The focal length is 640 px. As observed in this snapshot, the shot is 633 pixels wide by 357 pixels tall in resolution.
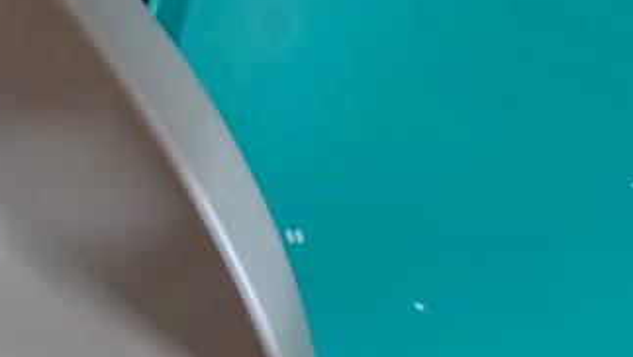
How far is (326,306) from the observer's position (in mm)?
260

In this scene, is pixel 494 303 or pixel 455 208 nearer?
pixel 455 208

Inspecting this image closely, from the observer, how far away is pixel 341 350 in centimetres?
26.8

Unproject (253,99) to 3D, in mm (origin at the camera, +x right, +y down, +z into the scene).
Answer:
(-22, -28, 229)

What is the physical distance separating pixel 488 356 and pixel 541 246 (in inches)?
2.27

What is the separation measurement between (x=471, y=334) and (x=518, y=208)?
0.203 feet

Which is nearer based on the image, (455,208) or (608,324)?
(455,208)

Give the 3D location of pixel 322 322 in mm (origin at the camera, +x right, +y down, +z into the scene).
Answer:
(2, 60, 261)

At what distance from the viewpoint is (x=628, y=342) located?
32.7 cm

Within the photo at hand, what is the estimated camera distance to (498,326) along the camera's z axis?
0.967 feet

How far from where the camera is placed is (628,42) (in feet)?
0.911

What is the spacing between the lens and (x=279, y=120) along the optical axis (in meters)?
0.234

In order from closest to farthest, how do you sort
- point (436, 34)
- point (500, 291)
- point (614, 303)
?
point (436, 34) < point (500, 291) < point (614, 303)

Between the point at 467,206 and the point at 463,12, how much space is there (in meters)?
0.079

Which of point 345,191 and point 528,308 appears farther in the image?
point 528,308

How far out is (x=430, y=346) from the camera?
0.933ft

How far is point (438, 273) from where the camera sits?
0.275m

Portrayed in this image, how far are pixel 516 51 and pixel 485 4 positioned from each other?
2.4cm

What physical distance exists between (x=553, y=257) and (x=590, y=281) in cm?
2.9

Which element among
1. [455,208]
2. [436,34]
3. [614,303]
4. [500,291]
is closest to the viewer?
[436,34]

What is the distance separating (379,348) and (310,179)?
0.085 m

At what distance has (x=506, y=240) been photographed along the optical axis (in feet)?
0.927

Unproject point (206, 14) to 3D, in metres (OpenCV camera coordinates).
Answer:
(-0.037, -0.054, 0.216)
